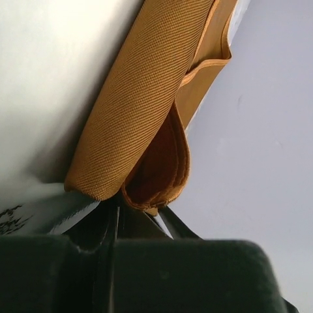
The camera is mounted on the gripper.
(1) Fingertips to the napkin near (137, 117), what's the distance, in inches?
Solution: Around 3.2 inches.
